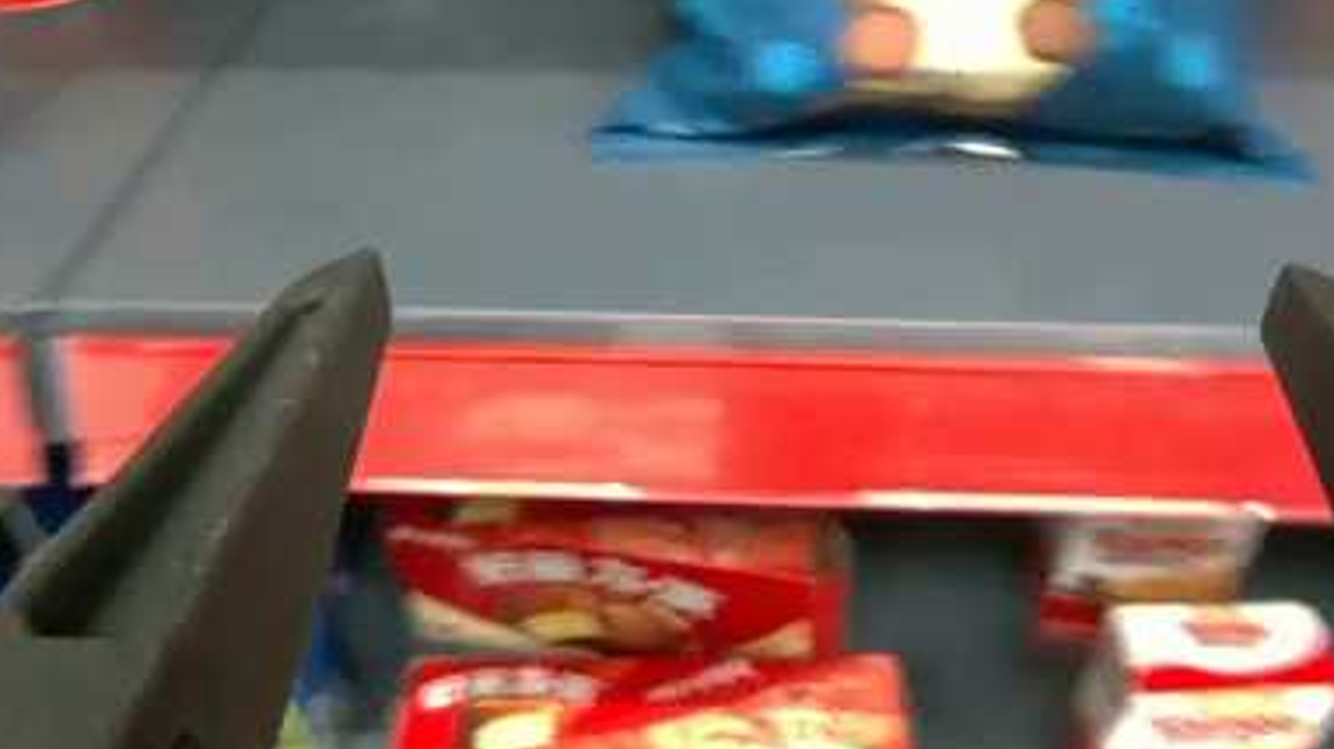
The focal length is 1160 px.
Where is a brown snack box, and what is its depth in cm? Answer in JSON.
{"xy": [568, 579], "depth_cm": 64.2}
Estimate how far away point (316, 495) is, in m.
0.105
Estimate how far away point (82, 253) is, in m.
0.325
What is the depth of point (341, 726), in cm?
65.2
